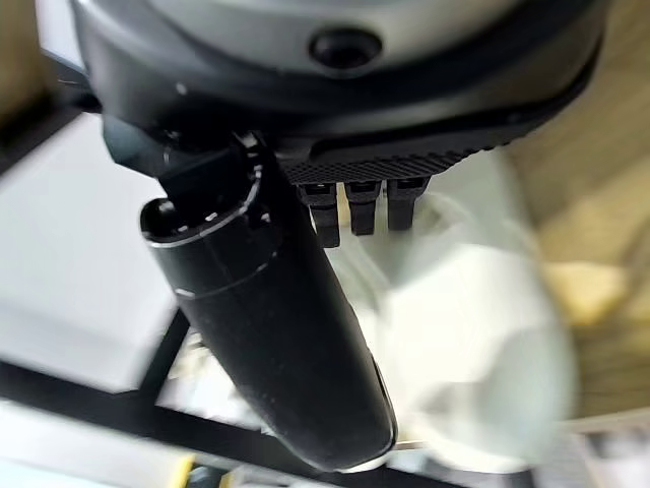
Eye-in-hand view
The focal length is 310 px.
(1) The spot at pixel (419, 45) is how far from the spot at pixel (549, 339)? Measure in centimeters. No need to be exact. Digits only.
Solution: 14
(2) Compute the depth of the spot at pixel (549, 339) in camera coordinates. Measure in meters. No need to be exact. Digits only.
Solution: 0.13
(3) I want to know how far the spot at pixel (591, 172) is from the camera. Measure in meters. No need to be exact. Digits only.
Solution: 0.14
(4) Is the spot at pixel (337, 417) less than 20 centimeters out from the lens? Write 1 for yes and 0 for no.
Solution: 1
